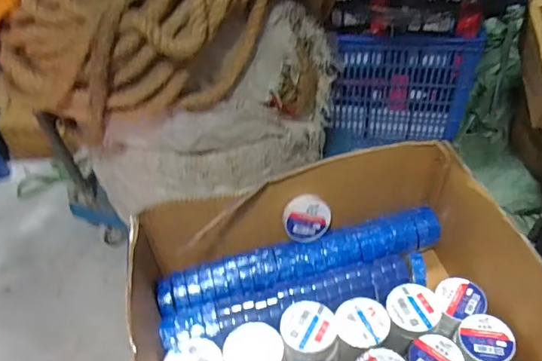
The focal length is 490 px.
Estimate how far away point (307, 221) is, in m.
0.696
